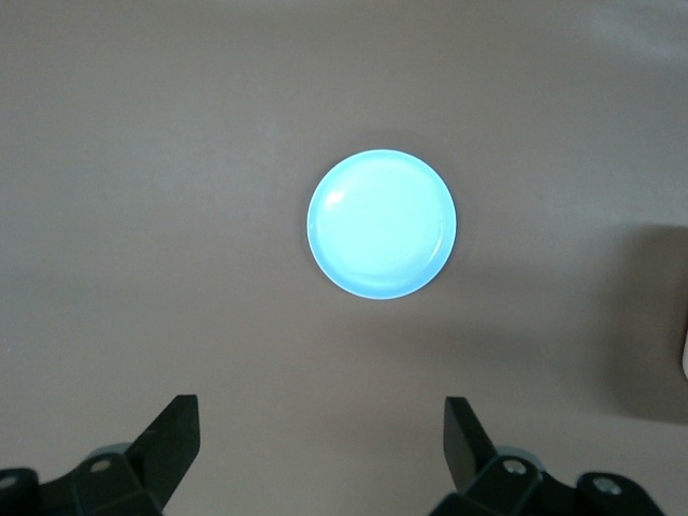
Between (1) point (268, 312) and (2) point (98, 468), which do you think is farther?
(1) point (268, 312)

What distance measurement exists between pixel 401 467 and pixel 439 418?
86mm

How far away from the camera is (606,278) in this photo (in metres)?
0.53

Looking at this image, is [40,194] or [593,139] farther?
[40,194]

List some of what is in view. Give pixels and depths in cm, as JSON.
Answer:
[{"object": "blue plate", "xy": [382, 224], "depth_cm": 53.0}]

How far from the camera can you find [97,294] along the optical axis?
56.0cm

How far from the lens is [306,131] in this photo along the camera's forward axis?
1.732 feet

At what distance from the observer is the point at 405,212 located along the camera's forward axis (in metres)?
0.53

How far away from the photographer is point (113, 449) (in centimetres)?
58.2

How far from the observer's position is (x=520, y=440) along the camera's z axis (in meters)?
0.56

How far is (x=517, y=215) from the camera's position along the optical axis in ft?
1.74

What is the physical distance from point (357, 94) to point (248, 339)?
348 millimetres

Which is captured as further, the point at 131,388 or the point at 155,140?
the point at 131,388

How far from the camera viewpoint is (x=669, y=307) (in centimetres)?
53.3

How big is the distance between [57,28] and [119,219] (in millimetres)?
251

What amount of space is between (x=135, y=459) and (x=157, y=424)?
14mm

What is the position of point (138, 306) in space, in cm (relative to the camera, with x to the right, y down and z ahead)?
(-28.3, 6.0, 56.0)

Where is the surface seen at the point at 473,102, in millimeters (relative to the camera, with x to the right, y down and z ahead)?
(157, -199, 517)
